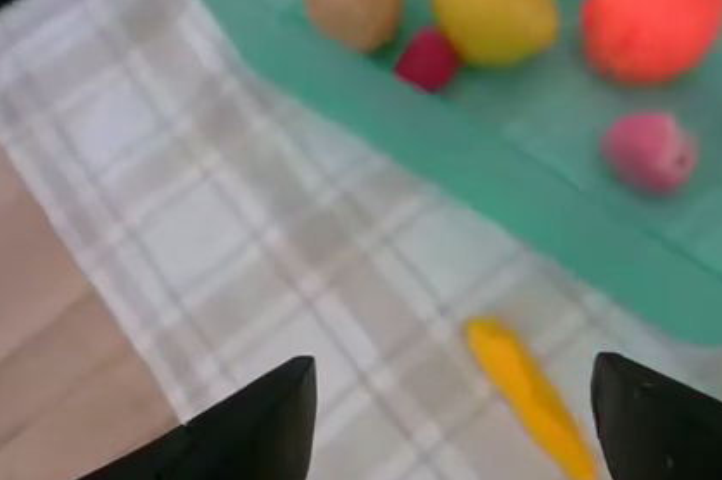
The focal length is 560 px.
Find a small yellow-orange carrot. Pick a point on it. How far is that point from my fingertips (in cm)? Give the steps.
Where the fingertips would meet: at (442, 384), depth: about 11.0 cm
Small yellow-orange carrot: at (527, 399), depth: about 18.7 cm
Forward = object depth - fingertip depth = 18.7 - 11.0 = 7.7 cm
Right of the fingertips: about 3.6 cm
Down from the fingertips: about 1.9 cm
Total distance = sqrt(forward^2 + right^2 + down^2) = sqrt(7.7^2 + 3.6^2 + 1.9^2) = 8.7 cm
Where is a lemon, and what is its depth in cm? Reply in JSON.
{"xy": [493, 11], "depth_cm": 20.6}
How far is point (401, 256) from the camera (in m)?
0.21
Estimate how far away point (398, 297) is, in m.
0.21
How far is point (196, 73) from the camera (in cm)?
24.4
